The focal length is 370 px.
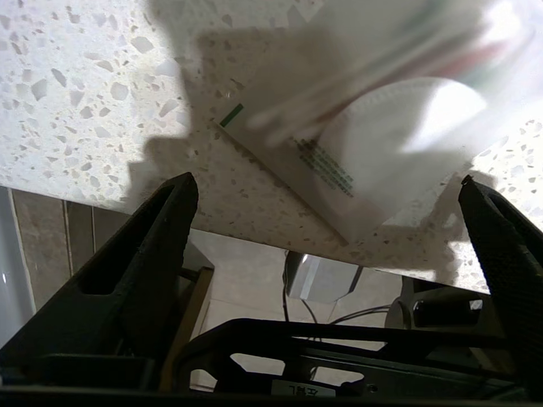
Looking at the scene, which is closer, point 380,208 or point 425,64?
point 425,64

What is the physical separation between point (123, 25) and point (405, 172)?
0.331 ft

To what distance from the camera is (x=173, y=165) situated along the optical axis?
136mm

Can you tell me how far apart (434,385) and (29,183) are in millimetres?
241

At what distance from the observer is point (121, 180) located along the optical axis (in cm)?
14.2

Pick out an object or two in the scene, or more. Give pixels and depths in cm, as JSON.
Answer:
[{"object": "square packet", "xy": [389, 113], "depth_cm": 11.6}]

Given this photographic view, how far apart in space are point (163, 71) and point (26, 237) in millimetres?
502

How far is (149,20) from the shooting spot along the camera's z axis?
0.112 metres

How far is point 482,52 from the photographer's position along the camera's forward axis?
4.07 inches

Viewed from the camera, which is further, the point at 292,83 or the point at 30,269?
the point at 30,269

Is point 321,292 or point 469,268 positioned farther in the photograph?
point 321,292

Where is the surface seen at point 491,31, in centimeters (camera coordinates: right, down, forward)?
(6.3, -4.9, 10.0)

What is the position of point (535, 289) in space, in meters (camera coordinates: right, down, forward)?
(0.063, 0.021, 0.082)

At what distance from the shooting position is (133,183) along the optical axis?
0.142 meters

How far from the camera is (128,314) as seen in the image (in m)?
0.082

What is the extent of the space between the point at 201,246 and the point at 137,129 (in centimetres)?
126.8

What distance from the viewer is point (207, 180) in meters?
0.138

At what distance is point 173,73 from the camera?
0.119m
